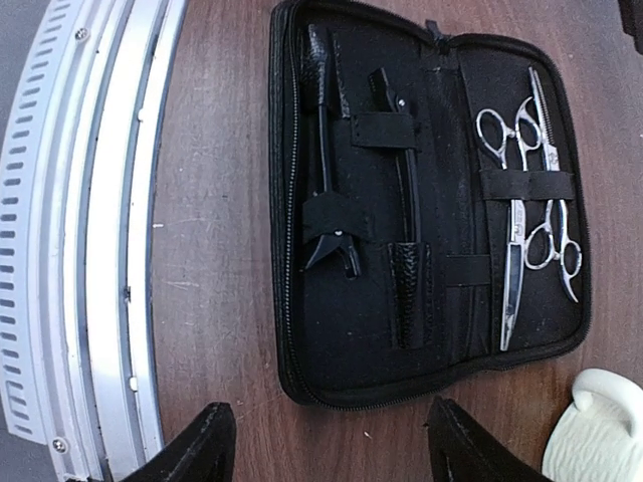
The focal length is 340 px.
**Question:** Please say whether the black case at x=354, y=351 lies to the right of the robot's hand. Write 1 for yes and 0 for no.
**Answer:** 1

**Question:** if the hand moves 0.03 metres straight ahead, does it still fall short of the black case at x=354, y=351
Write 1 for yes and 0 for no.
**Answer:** 1

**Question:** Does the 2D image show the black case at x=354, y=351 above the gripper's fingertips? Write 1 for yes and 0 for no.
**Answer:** 1

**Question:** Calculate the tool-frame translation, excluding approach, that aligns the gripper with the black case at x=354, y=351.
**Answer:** right 0.011 metres, down 0.025 metres

